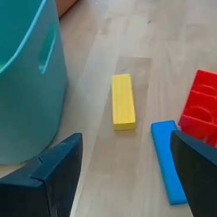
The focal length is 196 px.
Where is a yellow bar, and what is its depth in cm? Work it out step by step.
Location: (123, 100)
Edge pixels: (111, 102), (133, 101)
Size in pixels = √((133 − 111)² + (102 − 101)²) = 22 px
Actual size ≈ 2.4 cm
Distance = focal length × actual size / size in pixels = 196 × 2.4 / 22 = 21.4 cm
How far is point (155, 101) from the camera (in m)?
0.232
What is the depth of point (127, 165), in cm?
19.0
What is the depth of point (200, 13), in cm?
32.5
